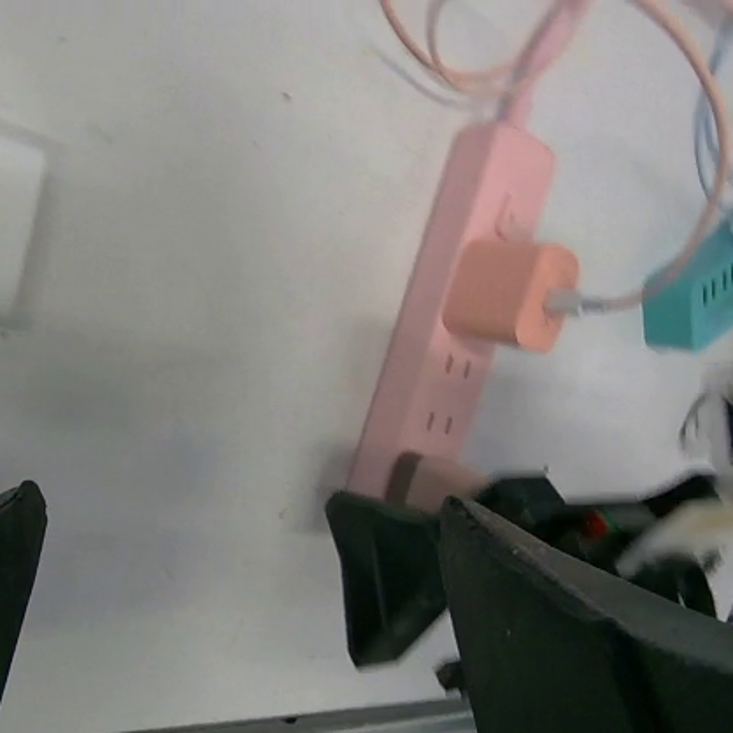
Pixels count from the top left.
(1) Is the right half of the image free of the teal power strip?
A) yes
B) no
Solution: B
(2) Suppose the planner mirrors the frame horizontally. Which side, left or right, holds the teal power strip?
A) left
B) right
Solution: A
